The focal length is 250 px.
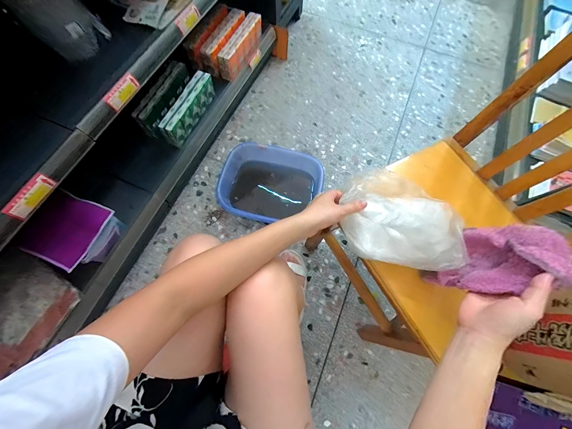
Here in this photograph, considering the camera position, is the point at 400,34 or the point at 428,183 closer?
the point at 428,183

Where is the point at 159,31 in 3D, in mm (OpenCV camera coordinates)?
(-330, -478, 647)

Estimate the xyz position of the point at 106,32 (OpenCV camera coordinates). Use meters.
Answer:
(-0.456, -0.465, 0.632)

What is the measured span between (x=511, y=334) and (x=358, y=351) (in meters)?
0.569

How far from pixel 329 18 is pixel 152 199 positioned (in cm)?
137.5

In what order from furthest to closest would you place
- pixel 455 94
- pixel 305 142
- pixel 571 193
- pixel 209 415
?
pixel 455 94 > pixel 305 142 > pixel 571 193 > pixel 209 415

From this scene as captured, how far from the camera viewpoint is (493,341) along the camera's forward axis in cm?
30.9

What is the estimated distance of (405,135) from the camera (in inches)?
43.08

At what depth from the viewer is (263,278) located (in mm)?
384

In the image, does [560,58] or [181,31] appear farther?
[181,31]

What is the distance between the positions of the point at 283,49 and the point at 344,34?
0.404 meters

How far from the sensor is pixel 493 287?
0.347 m

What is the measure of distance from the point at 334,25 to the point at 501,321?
157.2cm

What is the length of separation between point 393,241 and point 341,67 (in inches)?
43.97

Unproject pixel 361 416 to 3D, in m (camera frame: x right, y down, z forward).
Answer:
(0.225, 0.603, 0.739)

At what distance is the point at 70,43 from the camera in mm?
610

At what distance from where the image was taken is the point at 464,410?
0.971 feet

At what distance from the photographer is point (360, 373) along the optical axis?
77.5cm

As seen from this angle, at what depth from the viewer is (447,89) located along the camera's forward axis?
1.199 meters

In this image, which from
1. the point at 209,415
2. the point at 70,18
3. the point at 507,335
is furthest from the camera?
the point at 70,18

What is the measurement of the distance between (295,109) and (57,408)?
1.152 m

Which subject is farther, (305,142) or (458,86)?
(458,86)

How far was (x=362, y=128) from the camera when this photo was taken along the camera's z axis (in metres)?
1.110
